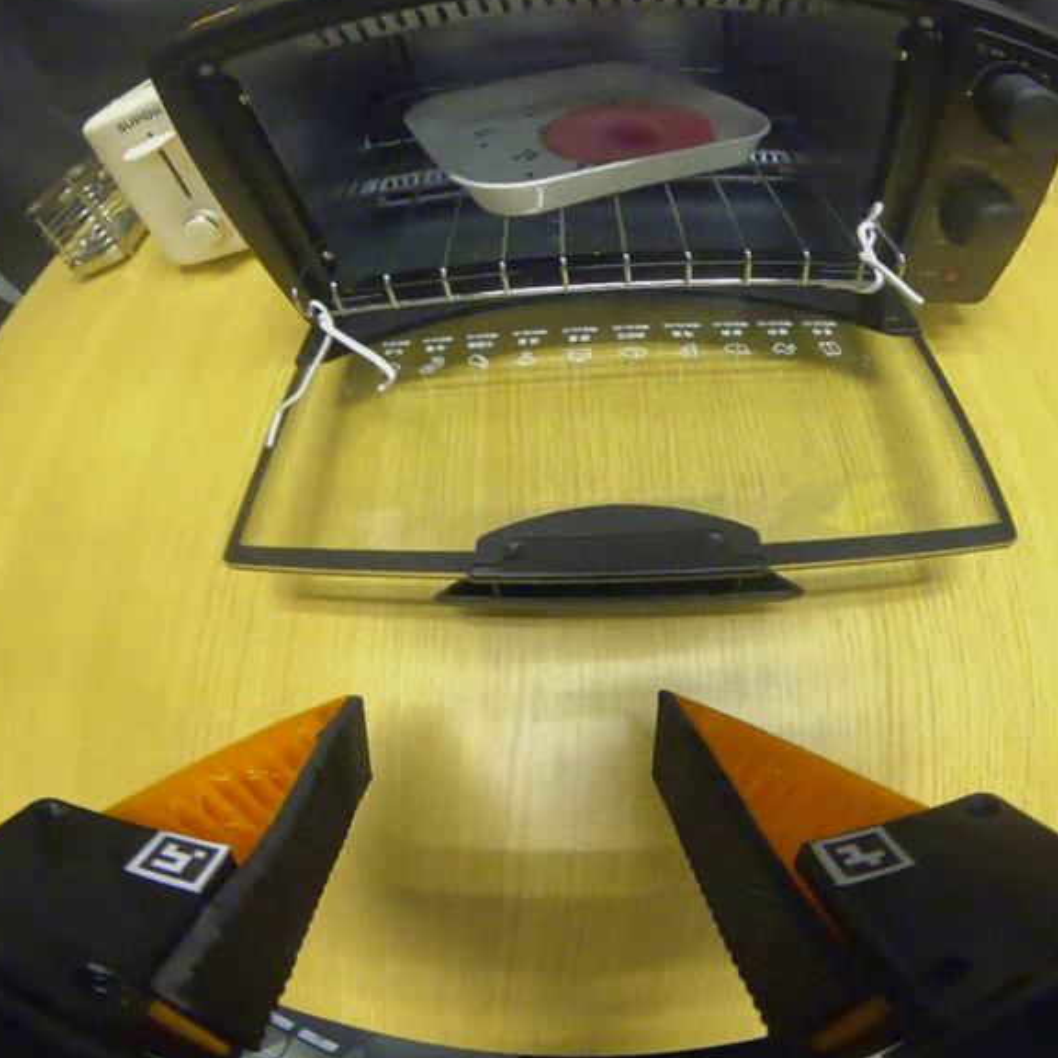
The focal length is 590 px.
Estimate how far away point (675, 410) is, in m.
0.23
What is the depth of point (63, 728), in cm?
17.9
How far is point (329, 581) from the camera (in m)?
0.21
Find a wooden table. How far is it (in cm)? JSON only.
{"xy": [65, 568], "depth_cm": 23.6}
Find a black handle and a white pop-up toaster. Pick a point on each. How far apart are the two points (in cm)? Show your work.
Black handle: pixel (619, 546), depth ≈ 15.6 cm
White pop-up toaster: pixel (166, 173), depth ≈ 27.9 cm
Difference in the image plane ≈ 34.6 cm
Depth difference = 27.9 − 15.6 = 12.3 cm
Straight-line distance = √(difference in the image plane² + depth difference²) = √(34.6² + 12.3²) = 36.7 cm
